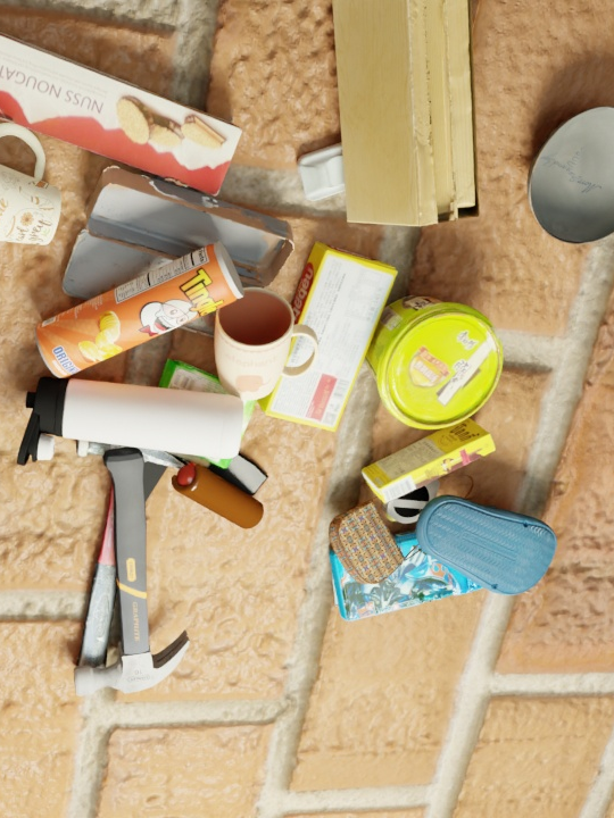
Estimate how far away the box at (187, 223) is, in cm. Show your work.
Edge pixels: (72, 246), (292, 246)
True size across the line of sight: about 23.1 cm
Apparent size = 292 - 72 = 220 px
Focal length: about 1040 px
Distance = focal length * true size / apparent size = 1040 * 23.1 / 220 = 109.2 cm
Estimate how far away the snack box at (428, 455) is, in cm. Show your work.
Edge pixels: (369, 488), (488, 432)
True size across the line of sight: about 15.8 cm
Apparent size = sqrt((488 - 369)^2 + (488 - 432)^2) = 132 px
Distance = focal length * true size / apparent size = 1040 * 15.8 / 132 = 124.5 cm
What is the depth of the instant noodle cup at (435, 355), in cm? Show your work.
Edge pixels: (366, 359), (504, 359)
True size across the line of sight: about 15.6 cm
Apparent size = 504 - 366 = 138 px
Distance = focal length * true size / apparent size = 1040 * 15.6 / 138 = 117.6 cm
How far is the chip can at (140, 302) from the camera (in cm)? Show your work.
Edge pixels: (40, 356), (236, 269)
True size across the line of sight: about 22.0 cm
Apparent size = sqrt((236 - 40)^2 + (356 - 269)^2) = 214 px
Distance = focal length * true size / apparent size = 1040 * 22.0 / 214 = 106.9 cm
